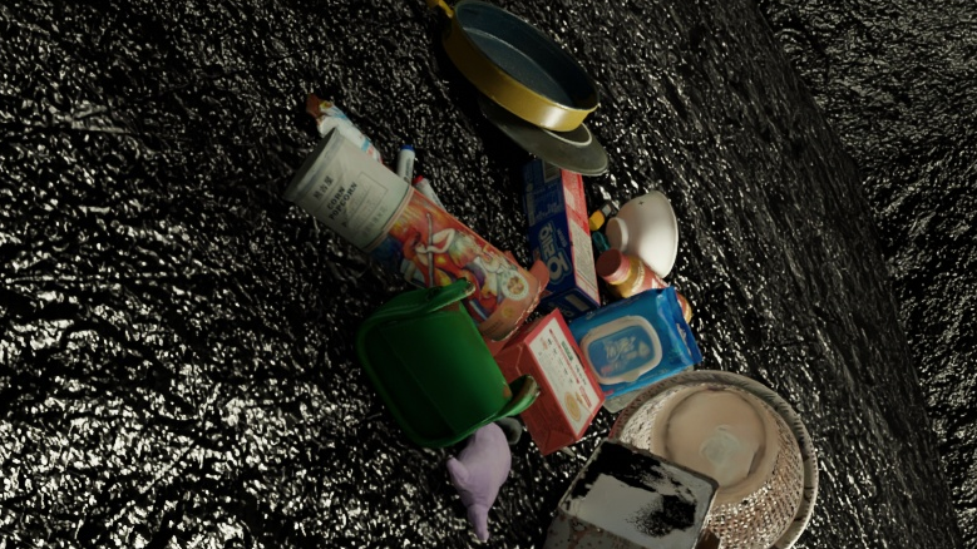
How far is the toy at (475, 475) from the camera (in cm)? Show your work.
Endpoints: (448, 458), (486, 541)
Physical span ~ 8.0 cm
Span in the image = sqrt((486 - 448)**2 + (541 - 458)**2) = 91 px
Focal length ~ 1150 px
Depth = focal length * physical span / span in the image = 1150 * 8.0 / 91 = 101.1 cm
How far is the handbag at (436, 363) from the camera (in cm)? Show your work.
Endpoints: (396, 295), (481, 427)
Physical span ~ 12.8 cm
Span in the image = sqrt((481 - 396)**2 + (427 - 295)**2) = 157 px
Depth = focal length * physical span / span in the image = 1150 * 12.8 / 157 = 93.8 cm
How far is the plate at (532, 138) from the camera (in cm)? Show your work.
Endpoints: (483, 117), (606, 152)
Physical span ~ 15.1 cm
Span in the image = sqrt((606 - 483)**2 + (152 - 117)**2) = 128 px
Depth = focal length * physical span / span in the image = 1150 * 15.1 / 128 = 135.7 cm
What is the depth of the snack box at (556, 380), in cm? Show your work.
Endpoints: (521, 328), (579, 439)
Physical span ~ 12.6 cm
Span in the image = sqrt((579 - 521)**2 + (439 - 328)**2) = 125 px
Depth = focal length * physical span / span in the image = 1150 * 12.6 / 125 = 115.9 cm
